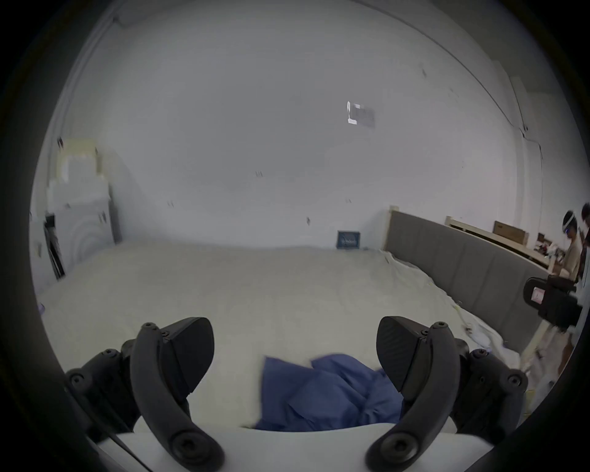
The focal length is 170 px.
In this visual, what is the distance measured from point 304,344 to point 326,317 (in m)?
0.137

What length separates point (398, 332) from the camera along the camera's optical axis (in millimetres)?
71

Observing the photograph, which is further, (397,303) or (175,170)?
(175,170)

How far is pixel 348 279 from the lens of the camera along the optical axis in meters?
0.762

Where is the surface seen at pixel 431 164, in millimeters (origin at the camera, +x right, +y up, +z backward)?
(1204, 640, -1142)

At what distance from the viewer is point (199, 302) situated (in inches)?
20.38

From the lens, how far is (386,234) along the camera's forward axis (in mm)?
1170

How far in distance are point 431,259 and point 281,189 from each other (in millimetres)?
969

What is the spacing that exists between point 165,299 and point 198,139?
0.989 meters

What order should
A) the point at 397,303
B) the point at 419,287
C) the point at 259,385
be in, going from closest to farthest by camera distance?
the point at 259,385 → the point at 397,303 → the point at 419,287

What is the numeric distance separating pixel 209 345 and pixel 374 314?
1.930 ft

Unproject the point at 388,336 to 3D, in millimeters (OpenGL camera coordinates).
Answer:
(53, -57, -80)

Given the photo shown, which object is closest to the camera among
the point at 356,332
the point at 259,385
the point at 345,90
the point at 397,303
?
the point at 259,385

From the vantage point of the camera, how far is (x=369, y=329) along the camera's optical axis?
0.463m

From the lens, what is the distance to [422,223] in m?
0.804

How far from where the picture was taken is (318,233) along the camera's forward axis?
1.198 meters

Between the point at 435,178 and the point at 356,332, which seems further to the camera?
the point at 435,178

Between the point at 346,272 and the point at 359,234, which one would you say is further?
the point at 359,234

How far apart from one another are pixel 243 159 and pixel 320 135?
52.6cm

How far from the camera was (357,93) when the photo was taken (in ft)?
3.048

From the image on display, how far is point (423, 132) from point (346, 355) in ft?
5.522

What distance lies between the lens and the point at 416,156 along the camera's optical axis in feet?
3.651

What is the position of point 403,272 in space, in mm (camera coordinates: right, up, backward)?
(575, -191, -802)
